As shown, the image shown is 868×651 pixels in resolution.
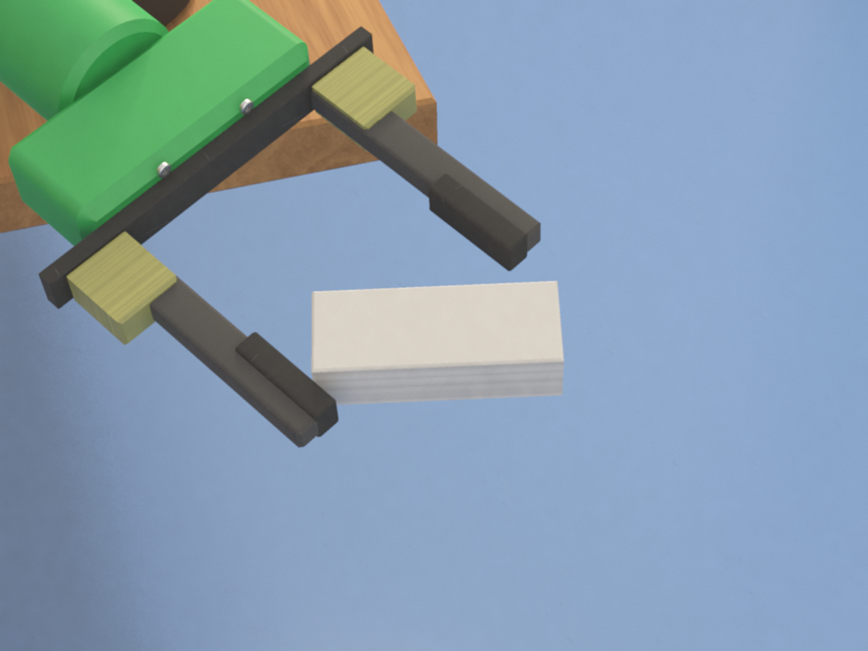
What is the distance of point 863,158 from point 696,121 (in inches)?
7.70

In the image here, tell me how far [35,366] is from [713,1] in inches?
40.11

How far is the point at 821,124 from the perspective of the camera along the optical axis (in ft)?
7.06

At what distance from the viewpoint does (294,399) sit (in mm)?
526

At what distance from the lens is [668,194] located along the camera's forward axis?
205.5cm

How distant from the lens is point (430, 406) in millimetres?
1798

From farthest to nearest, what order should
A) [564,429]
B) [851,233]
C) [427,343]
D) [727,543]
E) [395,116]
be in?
[851,233] > [564,429] > [727,543] > [395,116] > [427,343]

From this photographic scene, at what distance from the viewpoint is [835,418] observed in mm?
1775

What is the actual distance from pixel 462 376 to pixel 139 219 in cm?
11.2

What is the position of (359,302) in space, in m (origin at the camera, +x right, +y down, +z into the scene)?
(-0.021, -0.007, 0.538)

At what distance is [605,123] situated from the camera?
2.16 m

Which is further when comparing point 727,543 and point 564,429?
point 564,429

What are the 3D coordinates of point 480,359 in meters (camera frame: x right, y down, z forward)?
(0.013, 0.010, 0.526)

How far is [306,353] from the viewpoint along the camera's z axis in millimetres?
1860

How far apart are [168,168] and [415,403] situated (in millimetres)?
1241

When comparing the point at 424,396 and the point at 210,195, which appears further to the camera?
the point at 210,195

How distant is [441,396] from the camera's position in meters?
0.54
